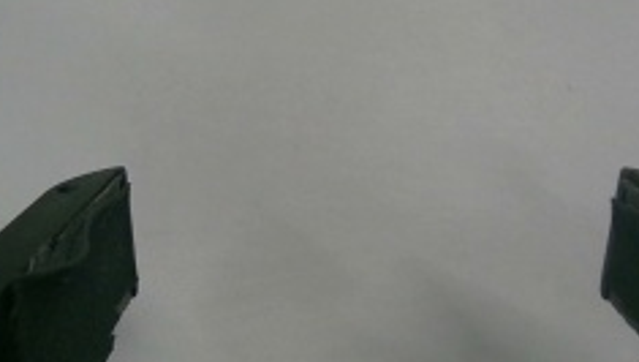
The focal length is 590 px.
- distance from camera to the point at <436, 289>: 128 mm
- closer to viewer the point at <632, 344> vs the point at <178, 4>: the point at <632, 344>
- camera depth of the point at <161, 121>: 139 mm
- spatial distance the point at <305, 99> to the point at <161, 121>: 35 mm
